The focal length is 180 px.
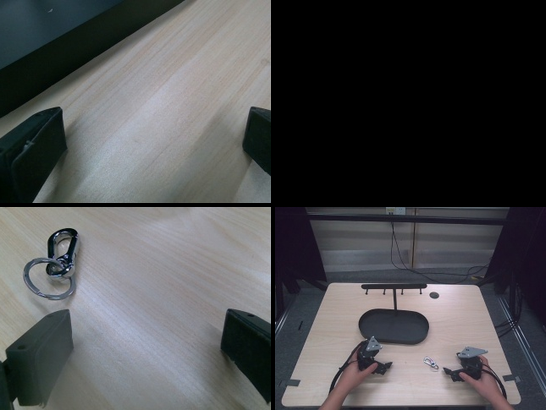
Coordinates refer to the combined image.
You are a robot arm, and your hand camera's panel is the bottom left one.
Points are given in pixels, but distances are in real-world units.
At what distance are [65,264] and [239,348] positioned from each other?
109mm

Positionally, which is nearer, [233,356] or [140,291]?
[233,356]

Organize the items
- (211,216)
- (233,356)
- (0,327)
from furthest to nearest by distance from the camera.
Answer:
1. (211,216)
2. (0,327)
3. (233,356)

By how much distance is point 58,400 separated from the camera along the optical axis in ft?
0.292

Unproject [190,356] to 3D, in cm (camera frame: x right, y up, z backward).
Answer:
(3.0, -2.6, -10.1)

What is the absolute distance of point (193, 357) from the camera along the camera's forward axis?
0.329 feet

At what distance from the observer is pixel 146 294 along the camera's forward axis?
11.8cm

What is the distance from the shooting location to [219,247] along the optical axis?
13.9 cm

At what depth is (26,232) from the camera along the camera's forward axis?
0.477 ft

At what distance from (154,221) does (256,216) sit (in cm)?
8.6

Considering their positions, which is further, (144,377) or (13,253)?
(13,253)

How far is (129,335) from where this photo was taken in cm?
10.5

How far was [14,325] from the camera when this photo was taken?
107 mm

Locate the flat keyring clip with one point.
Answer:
(53, 264)

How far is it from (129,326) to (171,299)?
32mm

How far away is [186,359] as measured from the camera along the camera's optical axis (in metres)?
0.099

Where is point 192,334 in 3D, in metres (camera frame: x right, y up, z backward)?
(0.033, -0.015, -0.106)

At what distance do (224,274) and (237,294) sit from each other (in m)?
0.016
